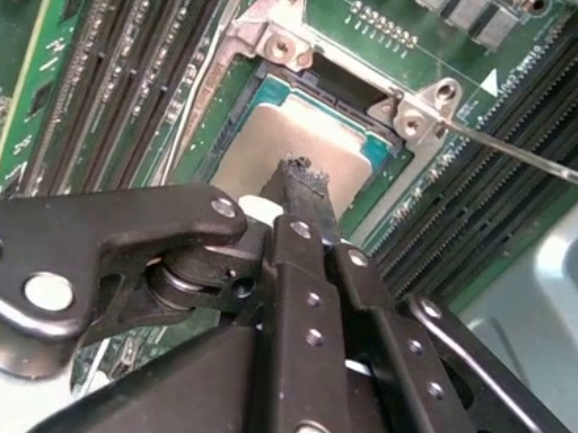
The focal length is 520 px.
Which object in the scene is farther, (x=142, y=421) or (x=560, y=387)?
(x=560, y=387)

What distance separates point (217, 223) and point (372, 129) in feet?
0.250

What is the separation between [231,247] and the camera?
0.110 m

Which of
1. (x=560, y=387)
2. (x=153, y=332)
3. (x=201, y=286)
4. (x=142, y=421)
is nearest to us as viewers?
(x=142, y=421)

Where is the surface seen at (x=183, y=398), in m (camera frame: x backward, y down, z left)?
(-0.066, 0.024, 0.014)

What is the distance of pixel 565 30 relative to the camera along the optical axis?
15.1 cm

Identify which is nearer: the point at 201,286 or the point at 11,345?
the point at 11,345

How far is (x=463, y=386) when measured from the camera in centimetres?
11.0

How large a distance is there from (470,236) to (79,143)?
13.6 cm

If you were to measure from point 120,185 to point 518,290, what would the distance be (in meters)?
0.145

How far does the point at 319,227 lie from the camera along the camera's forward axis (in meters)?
0.135

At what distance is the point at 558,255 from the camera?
18.6 cm

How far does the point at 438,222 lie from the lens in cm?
18.4

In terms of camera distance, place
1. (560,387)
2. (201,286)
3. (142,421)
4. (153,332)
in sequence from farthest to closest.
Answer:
(153,332)
(560,387)
(201,286)
(142,421)

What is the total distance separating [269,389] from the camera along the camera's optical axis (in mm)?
68

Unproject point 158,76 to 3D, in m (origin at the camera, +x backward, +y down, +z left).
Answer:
(-0.155, -0.042, 0.039)

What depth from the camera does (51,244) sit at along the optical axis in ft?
0.242

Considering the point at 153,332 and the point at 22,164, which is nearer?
the point at 22,164

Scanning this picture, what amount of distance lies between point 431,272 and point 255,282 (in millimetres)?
103

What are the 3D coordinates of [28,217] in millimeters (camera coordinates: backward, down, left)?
(-77, 0, 40)

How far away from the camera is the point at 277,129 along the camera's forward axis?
15.8 cm

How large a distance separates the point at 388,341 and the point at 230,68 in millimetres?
97

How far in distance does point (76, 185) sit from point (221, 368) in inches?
4.72
